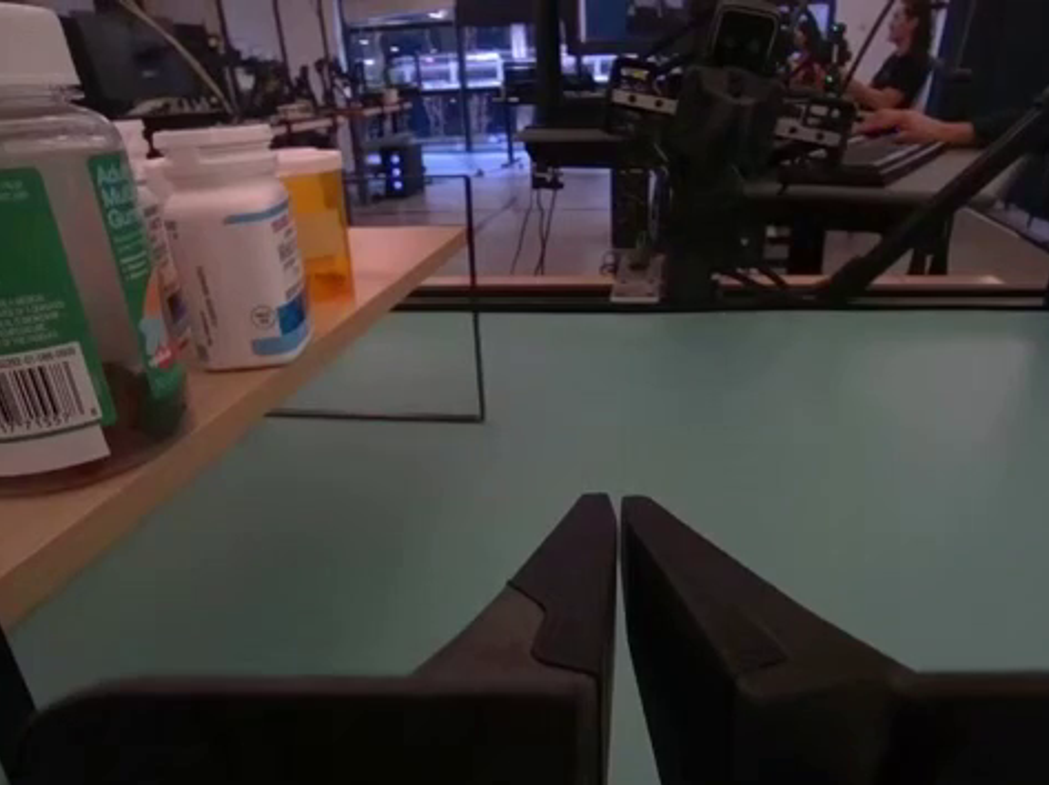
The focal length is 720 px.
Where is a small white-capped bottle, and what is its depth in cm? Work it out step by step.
Position in the image: (227, 207)
Edges: (211, 129), (257, 363)
Span in pixels = sqrt((257 - 211)^2 + (363 - 129)^2) = 238 px
Actual span: about 8.2 cm
Distance from the camera = focal length * actual span / span in pixels = 720 * 8.2 / 238 = 24.8 cm
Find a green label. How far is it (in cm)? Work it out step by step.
Position in the image: (114, 180)
Edges: (106, 155), (172, 395)
Span in pixels = sqrt((172 - 106)^2 + (395 - 155)^2) = 249 px
Actual span: about 6.6 cm
Distance from the camera = focal length * actual span / span in pixels = 720 * 6.6 / 249 = 19.1 cm
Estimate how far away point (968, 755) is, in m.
0.04
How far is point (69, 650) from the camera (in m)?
0.34
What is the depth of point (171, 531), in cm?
43.3
